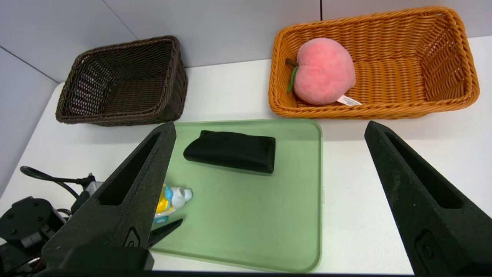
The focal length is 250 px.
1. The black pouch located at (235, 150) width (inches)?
About 2.6 inches, judging by the image.
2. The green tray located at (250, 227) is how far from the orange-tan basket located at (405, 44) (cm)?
Roughly 43.3 centimetres.
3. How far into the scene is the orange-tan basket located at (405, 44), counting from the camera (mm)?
Roughly 453 millimetres.
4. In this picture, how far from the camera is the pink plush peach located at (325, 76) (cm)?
Depth: 41.0 centimetres.
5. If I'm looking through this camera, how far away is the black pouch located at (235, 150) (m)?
Around 0.457 metres.
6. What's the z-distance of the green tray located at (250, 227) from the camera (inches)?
Depth: 17.0 inches.
